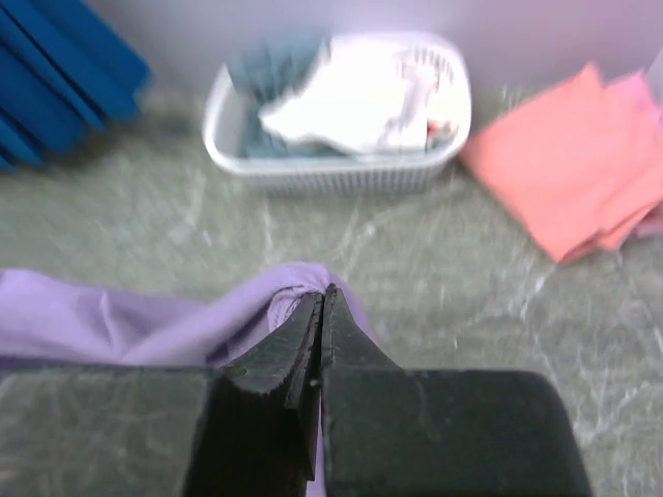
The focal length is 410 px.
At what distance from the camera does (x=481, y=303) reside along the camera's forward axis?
490 mm

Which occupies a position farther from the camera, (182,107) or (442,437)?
(182,107)

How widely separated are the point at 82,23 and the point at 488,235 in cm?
58.9

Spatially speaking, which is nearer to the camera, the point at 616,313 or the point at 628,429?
the point at 628,429

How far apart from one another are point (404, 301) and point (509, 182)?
20.6cm

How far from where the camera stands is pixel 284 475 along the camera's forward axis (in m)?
0.066

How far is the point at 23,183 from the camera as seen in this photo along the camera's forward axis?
2.243ft

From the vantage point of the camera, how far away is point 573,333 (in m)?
0.460

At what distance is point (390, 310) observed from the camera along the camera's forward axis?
50.0 cm

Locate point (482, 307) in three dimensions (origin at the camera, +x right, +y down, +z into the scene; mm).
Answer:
(171, 72, 487)

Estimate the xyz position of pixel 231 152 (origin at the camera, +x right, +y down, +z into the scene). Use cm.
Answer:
(-15.9, -13.8, 59.8)

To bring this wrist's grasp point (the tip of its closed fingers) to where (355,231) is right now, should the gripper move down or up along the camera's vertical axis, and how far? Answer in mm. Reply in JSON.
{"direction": "up", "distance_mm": 39}

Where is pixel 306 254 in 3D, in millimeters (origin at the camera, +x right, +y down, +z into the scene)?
(-45, 10, 551)

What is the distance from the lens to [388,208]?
1.868 feet

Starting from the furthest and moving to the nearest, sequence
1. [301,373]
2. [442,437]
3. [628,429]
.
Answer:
1. [628,429]
2. [301,373]
3. [442,437]

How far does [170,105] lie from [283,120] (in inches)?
10.98

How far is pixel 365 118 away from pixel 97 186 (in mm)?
451

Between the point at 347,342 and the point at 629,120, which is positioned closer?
the point at 347,342

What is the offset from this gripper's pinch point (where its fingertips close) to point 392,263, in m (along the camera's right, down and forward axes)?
(0.073, 0.003, 0.380)

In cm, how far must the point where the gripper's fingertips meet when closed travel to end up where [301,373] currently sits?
7.3

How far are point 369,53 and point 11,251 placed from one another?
2.038ft

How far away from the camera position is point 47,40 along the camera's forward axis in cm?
50.4

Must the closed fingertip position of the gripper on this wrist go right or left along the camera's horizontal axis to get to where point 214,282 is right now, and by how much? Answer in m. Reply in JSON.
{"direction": "left", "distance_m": 0.162}

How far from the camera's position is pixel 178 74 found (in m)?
0.695

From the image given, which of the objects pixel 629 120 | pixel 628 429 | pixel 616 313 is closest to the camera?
pixel 628 429

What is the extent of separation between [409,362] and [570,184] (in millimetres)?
288

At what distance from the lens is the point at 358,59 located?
601mm
